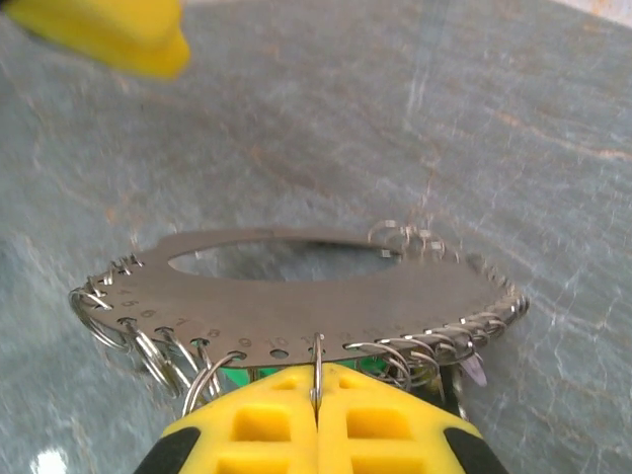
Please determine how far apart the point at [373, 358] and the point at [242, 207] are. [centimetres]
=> about 16.2 centimetres
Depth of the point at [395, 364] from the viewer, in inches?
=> about 3.9 inches
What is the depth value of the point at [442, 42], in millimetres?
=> about 433 millimetres
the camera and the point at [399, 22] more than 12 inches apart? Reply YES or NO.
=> YES
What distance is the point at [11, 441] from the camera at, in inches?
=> about 6.0 inches
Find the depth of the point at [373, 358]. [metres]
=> about 0.101 metres
